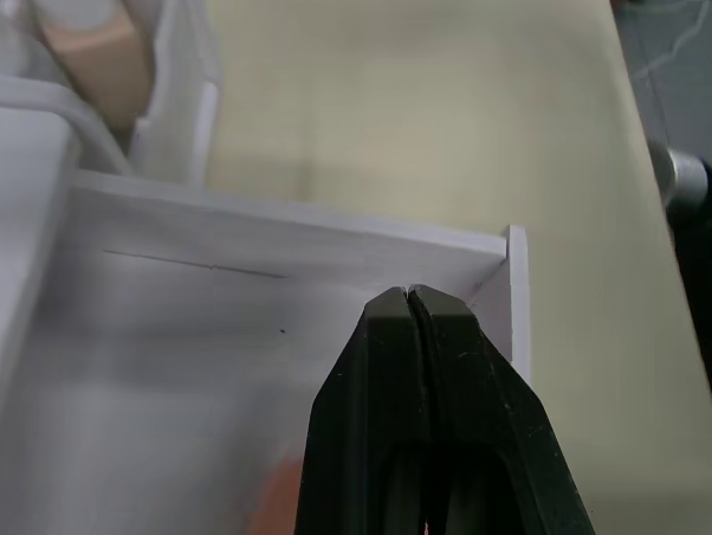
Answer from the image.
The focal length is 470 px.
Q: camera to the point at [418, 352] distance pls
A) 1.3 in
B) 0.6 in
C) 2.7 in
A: C
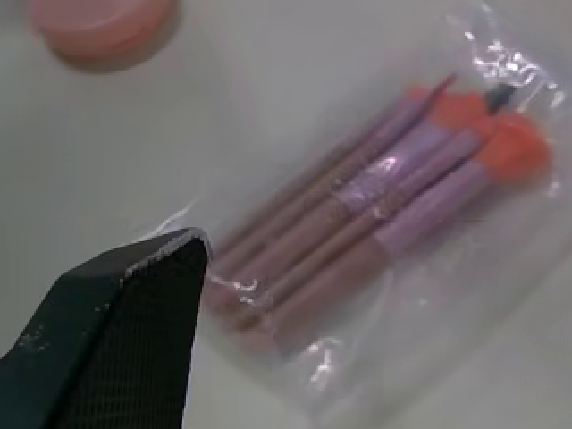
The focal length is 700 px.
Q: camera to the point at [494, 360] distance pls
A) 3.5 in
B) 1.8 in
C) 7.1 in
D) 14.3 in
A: C
